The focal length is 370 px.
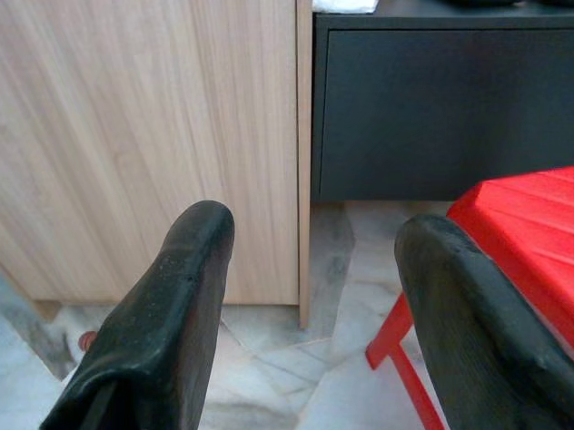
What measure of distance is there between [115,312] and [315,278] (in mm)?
817

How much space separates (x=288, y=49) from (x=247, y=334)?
568 mm

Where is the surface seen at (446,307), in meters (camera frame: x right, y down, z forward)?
(0.033, 0.019, 0.076)

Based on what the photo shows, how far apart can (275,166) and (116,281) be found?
410 millimetres

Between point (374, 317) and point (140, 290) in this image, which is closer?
point (140, 290)

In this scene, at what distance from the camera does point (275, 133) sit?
44.9cm

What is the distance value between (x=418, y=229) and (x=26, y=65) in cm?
48.6

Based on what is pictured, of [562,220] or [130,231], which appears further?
[130,231]

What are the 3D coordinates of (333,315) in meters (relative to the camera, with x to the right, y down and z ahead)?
(0.099, 0.216, 0.792)

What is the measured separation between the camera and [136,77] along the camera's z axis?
1.350ft

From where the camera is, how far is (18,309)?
2.600 ft

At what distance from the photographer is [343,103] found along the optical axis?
58.8 cm

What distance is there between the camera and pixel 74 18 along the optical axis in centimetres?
37.3

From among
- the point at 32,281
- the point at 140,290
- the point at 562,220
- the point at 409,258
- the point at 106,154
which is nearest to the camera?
the point at 140,290

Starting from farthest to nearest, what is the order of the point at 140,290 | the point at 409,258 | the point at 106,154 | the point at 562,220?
1. the point at 106,154
2. the point at 562,220
3. the point at 409,258
4. the point at 140,290

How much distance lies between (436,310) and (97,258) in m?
0.670

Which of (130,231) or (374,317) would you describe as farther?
(374,317)

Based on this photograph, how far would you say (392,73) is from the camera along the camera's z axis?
551 millimetres

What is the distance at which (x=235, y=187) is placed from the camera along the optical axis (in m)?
0.511

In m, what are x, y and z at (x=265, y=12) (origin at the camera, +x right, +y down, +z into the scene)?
(-0.021, -0.200, 0.358)

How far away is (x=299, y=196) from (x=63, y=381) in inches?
22.40

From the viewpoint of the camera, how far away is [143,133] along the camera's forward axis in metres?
0.461

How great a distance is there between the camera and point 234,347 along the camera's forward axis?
732mm
